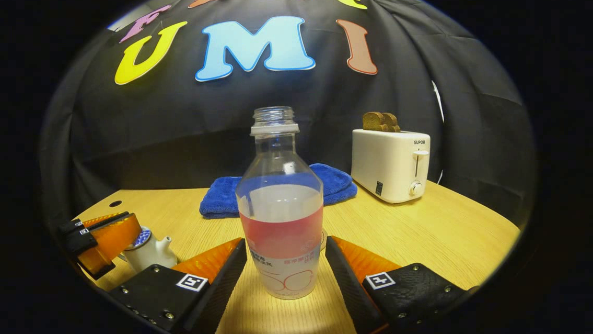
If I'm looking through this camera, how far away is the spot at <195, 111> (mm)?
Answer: about 395 millimeters
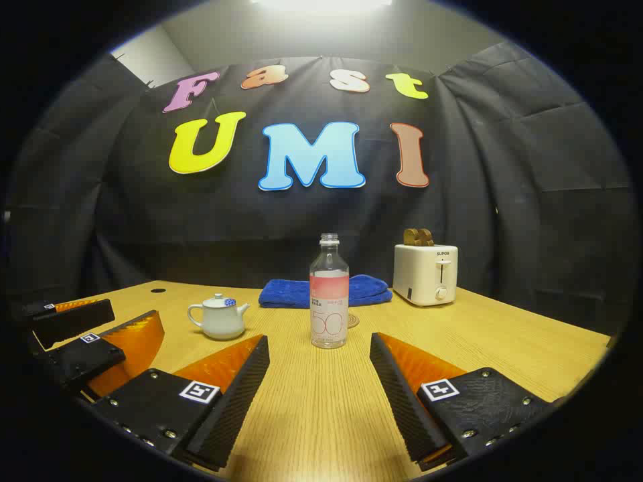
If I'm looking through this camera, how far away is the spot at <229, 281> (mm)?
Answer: about 688 millimeters
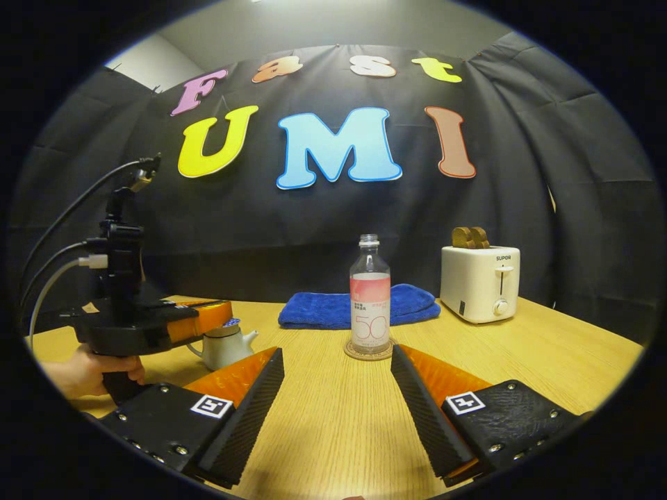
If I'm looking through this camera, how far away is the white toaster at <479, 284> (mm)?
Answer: about 342 millimeters
